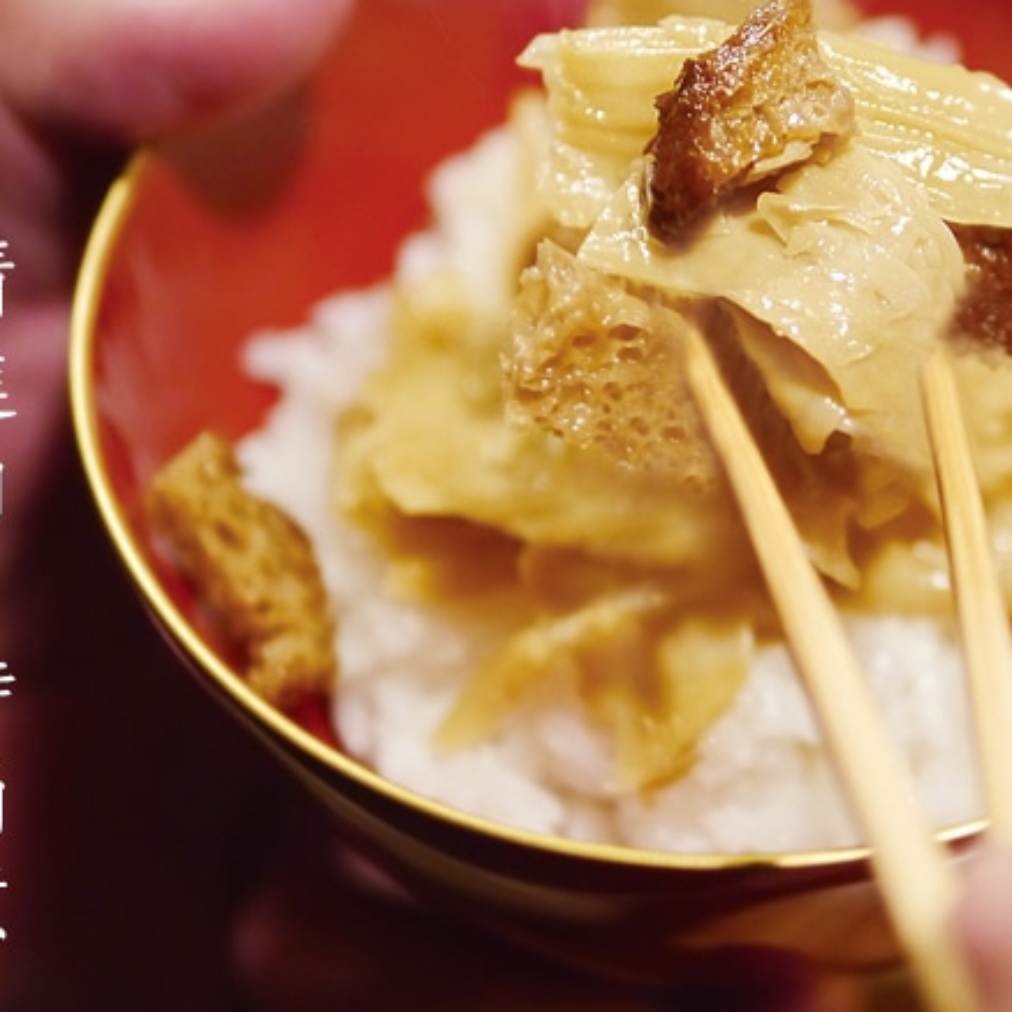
Q: Looking at this photo, what's the depth of the browned tofu piece seen at (246,570)?
A: Approximately 0.220 m.
